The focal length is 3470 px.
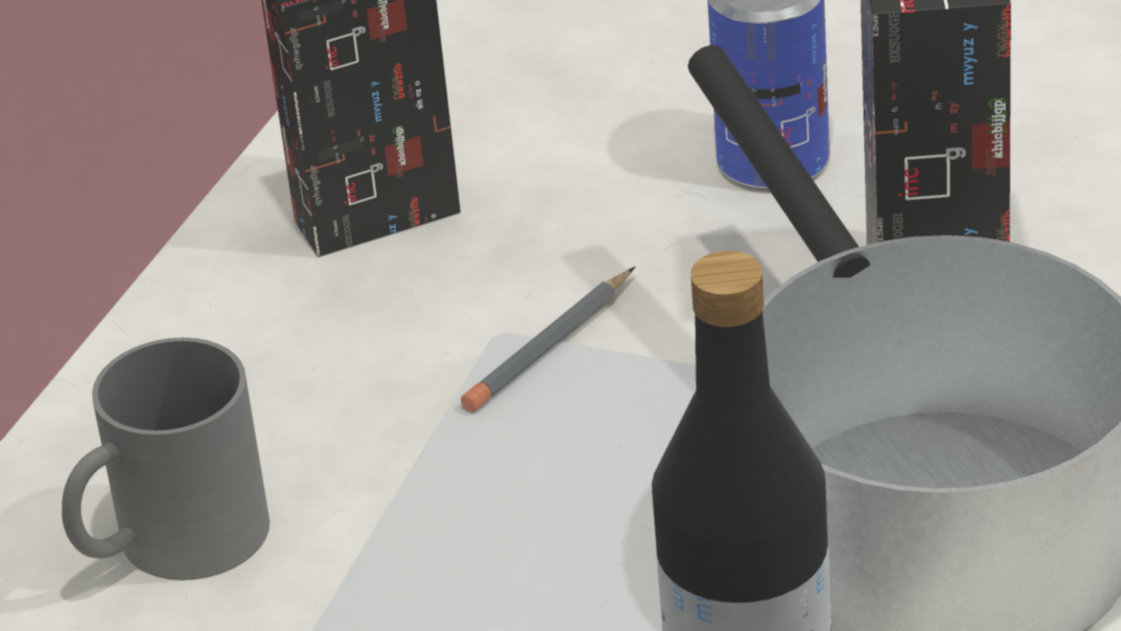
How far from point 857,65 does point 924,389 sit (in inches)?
13.47

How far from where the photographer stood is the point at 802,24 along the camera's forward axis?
1.938 m

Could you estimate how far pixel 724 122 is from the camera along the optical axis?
6.033ft

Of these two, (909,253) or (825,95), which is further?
(825,95)

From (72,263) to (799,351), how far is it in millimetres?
1600

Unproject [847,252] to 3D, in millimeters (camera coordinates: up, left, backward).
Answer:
(32, -145, -1756)

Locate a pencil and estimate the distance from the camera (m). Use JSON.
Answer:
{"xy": [542, 343], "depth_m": 1.889}

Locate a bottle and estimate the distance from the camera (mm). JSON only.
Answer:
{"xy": [738, 479], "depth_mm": 1475}

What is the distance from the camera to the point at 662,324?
6.274ft

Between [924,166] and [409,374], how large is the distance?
0.303 meters

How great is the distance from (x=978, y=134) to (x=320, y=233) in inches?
15.50

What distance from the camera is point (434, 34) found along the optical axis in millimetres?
1933

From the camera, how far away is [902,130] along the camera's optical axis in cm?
181.0

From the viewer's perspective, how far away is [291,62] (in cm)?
190.4

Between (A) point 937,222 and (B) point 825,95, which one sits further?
(B) point 825,95

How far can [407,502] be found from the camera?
180.5 cm

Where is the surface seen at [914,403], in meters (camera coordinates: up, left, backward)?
(-0.046, -0.186, -1.822)

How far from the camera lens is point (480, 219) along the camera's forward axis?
200.3 cm

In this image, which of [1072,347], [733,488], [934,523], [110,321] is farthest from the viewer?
[110,321]
